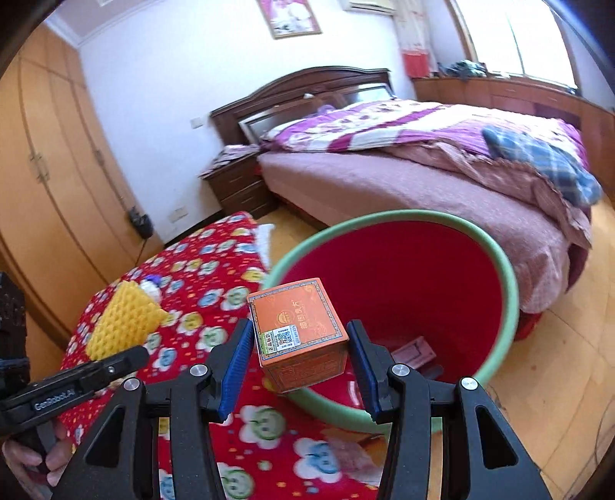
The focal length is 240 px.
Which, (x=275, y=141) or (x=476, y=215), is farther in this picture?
(x=275, y=141)

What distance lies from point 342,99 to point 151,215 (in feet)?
7.12

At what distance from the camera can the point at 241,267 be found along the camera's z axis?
1.097 feet

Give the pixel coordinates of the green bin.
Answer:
(507, 277)

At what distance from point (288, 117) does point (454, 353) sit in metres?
2.15

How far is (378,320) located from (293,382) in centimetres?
28.5

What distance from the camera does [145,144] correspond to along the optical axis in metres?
1.52

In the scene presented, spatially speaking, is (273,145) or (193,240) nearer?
(193,240)

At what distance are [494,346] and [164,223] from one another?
229.3 cm

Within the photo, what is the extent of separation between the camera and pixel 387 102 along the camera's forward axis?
6.019ft

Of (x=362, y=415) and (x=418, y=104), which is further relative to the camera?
(x=418, y=104)

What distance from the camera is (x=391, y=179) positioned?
2.256 ft

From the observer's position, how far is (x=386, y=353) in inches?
3.35

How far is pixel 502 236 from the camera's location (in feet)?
1.21

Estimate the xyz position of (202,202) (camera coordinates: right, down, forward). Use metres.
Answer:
(-0.902, -0.557, 1.976)

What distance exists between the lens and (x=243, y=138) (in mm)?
1867

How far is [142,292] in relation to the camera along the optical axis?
16.5 cm

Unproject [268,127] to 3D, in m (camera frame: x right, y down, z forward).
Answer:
(-0.292, -1.177, 1.806)

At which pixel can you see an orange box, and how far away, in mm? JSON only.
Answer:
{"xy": [298, 331], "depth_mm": 111}
